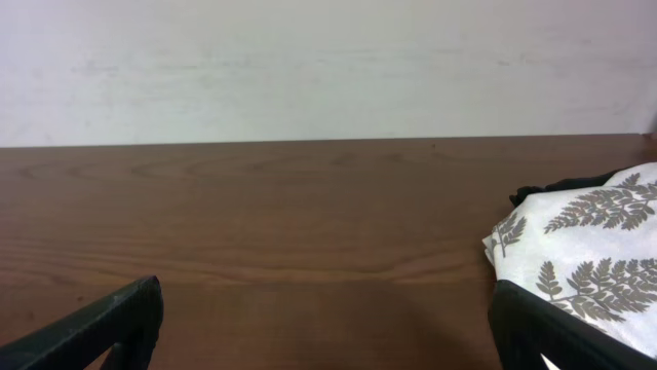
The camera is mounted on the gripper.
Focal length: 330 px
Camera distance of the surface at column 553, row 229?
Approximately 10.4 in
Compute the depth difference, the surface at column 565, row 150 minus the surface at column 222, row 269.
Approximately 8.0 in
From where this photo was taken, how far away is the surface at column 208, row 259?
Approximately 14.0 in
